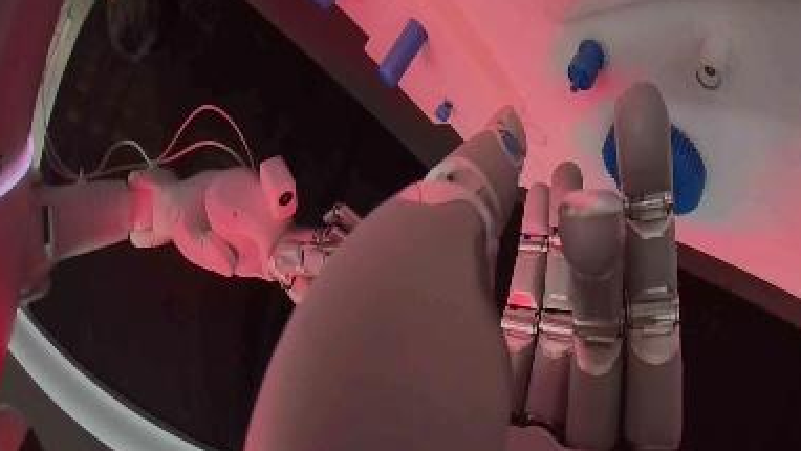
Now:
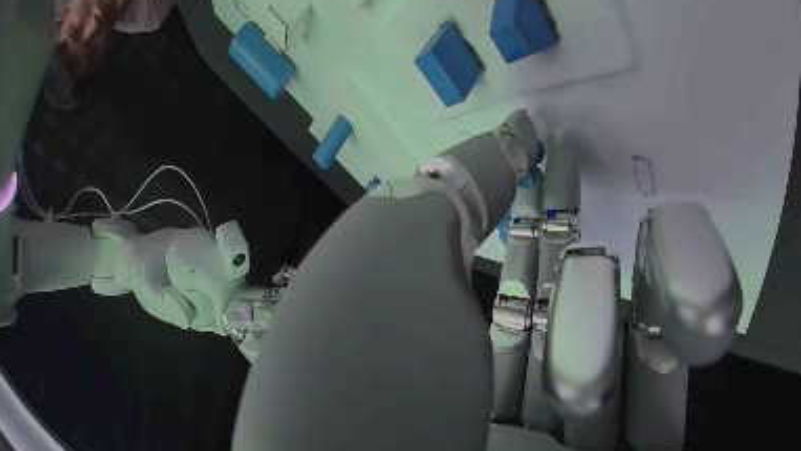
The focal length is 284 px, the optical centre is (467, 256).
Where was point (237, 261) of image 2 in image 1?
[284, 200]
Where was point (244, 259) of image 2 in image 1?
[291, 197]
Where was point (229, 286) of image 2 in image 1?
[275, 228]
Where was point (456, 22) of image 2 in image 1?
out of view
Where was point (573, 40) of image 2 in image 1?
out of view
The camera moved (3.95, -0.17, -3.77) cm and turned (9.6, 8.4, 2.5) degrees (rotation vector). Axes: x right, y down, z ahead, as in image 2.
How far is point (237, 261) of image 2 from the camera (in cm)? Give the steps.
In image 1: (284, 200)
Lens distortion: too large to triangulate
Depth by eye ≈ 30.2 cm
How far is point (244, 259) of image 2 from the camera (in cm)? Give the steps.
In image 1: (291, 197)
Lens distortion: too large to triangulate
Depth by eye ≈ 30.4 cm
